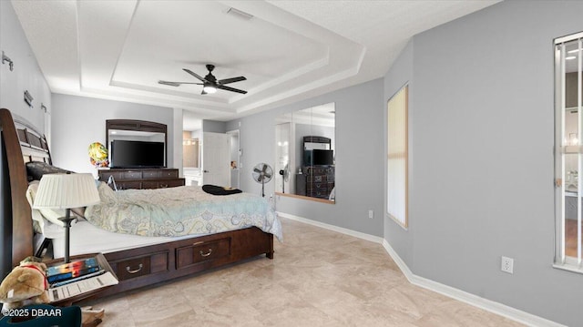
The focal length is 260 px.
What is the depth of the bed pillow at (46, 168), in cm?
203.3
